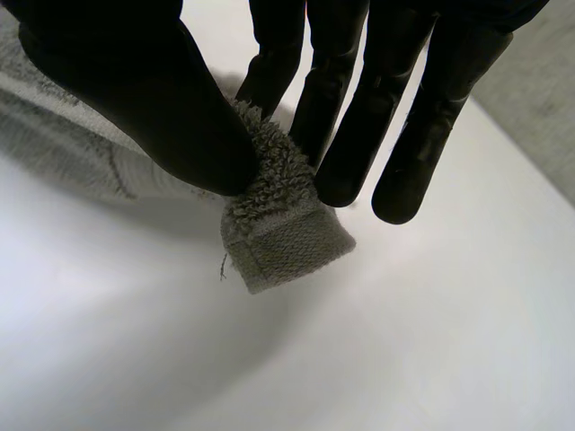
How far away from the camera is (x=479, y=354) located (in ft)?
1.052

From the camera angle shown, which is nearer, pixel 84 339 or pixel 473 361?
pixel 84 339

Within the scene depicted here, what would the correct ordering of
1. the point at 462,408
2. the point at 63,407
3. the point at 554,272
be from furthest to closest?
the point at 554,272
the point at 462,408
the point at 63,407

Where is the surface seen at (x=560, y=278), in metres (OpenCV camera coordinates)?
(0.359, 0.086, 0.455)

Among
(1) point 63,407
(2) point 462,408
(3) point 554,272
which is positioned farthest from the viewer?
(3) point 554,272

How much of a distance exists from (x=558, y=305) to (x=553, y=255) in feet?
0.311

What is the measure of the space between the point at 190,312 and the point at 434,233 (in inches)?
10.55

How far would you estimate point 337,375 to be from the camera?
0.255m

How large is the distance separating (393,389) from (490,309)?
16.1 centimetres

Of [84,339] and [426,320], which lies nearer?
[84,339]

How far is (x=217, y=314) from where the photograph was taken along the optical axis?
23.8cm

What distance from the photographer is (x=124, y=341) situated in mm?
211

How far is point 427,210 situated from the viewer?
39.4 cm

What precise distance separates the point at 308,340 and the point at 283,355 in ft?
0.076

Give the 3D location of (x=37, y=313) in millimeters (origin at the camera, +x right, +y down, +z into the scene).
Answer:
(-143, 59, 202)

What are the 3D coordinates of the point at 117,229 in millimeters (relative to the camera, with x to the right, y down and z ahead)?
(-114, 11, 240)

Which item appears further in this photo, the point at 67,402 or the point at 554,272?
the point at 554,272

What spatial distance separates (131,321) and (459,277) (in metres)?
0.310

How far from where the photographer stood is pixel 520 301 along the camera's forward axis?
389 millimetres

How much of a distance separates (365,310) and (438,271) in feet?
0.351

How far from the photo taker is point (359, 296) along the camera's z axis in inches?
11.68

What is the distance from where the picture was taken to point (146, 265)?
0.772 feet

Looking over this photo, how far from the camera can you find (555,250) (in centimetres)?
49.1
